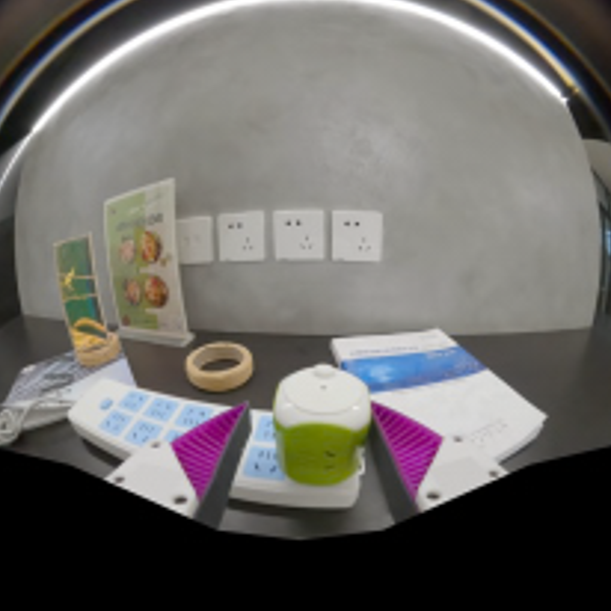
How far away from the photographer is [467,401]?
255mm

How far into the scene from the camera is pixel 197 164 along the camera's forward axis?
0.412 meters

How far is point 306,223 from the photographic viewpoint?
43.3cm

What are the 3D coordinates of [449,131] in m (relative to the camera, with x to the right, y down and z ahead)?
(0.283, -0.337, 0.357)

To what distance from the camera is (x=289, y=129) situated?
385mm

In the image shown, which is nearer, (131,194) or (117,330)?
(131,194)

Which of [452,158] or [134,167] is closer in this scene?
[452,158]

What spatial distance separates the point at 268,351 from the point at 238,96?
19.43 inches

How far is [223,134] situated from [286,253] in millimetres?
264

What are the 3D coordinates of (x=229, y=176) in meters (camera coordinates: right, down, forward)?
(-0.137, -0.235, 0.417)

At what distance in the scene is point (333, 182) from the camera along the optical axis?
1.350 feet

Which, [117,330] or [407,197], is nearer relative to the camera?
[407,197]

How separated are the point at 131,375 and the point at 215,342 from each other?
0.568 ft

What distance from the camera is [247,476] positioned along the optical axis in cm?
16.8

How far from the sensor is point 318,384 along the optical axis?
0.154 metres

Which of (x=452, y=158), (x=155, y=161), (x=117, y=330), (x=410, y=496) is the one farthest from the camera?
(x=117, y=330)

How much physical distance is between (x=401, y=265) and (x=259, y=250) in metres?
0.259

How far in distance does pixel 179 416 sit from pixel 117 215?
0.433m

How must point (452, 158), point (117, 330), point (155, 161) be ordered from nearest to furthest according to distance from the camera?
point (452, 158), point (155, 161), point (117, 330)

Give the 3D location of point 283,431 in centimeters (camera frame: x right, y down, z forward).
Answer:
(-1.3, 7.3, 13.7)

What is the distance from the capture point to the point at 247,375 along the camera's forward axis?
345 mm

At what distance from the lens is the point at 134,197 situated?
0.385 m

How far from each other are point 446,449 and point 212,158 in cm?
52.2
